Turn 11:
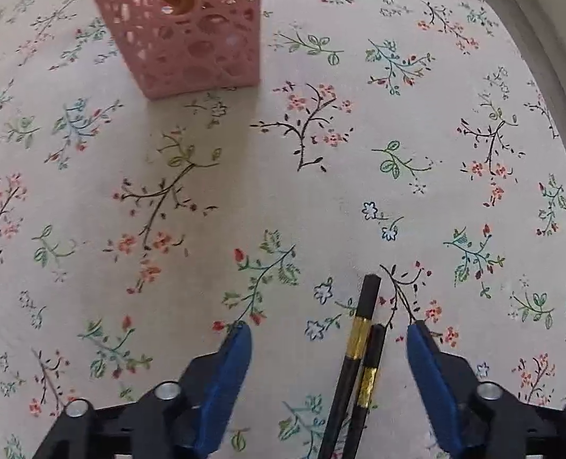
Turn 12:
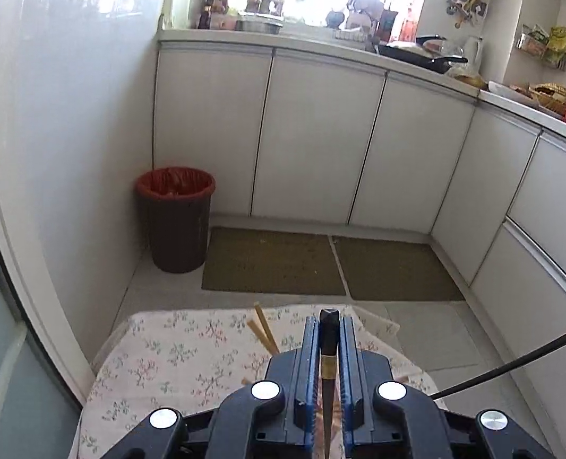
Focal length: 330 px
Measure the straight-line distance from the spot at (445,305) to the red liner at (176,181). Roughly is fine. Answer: about 43 inches
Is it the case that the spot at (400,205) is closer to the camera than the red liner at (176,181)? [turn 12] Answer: no
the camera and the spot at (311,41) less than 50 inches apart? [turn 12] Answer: yes
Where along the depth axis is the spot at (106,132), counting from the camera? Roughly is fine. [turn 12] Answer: about 29 inches
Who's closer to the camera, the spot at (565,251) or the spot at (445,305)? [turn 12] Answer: the spot at (565,251)
